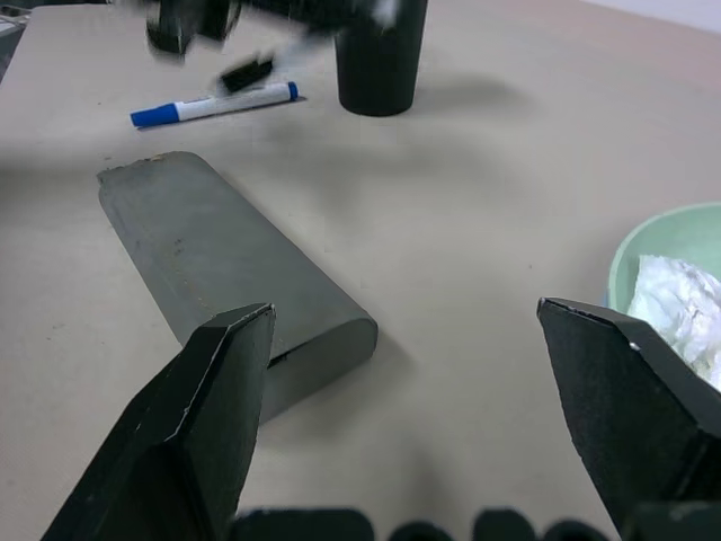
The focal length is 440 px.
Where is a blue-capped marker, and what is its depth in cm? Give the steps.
Position in the image: (278, 92)
Opposite edges: (131, 120), (296, 90)
Size in the image = √((296 − 131)² + (120 − 90)²) = 168 px
Physical size ≈ 12.9 cm
Distance from the camera = focal length × physical size ÷ size in the image = 440 × 12.9 ÷ 168 = 33.8 cm
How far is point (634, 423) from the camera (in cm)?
6.8
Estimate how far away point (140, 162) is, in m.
0.247
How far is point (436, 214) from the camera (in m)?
0.248
